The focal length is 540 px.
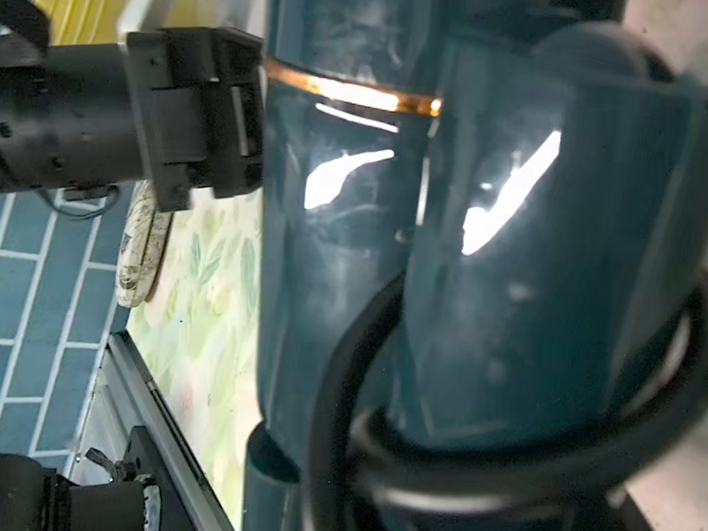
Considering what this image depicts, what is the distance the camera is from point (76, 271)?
0.730 m

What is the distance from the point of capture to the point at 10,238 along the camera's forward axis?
0.689 metres

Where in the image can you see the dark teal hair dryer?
(355, 134)

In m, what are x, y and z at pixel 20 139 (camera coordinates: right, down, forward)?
(-0.126, -0.047, 0.239)

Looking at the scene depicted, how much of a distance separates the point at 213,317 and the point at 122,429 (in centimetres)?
22.3

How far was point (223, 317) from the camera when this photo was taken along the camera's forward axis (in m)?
0.478

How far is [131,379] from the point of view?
655 millimetres

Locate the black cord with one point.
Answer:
(520, 485)

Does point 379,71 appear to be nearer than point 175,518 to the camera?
Yes

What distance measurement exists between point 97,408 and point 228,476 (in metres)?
0.380

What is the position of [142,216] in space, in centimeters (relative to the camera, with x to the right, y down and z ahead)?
(-21.5, -5.2, 63.2)

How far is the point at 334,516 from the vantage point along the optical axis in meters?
0.070

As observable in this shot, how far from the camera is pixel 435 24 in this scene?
0.072 meters

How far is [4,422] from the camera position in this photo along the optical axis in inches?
29.06

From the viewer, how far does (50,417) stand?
76.1 centimetres

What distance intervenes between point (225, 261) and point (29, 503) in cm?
19.1

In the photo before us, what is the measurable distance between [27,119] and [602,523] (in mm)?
244

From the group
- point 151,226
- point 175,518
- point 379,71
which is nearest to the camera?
point 379,71
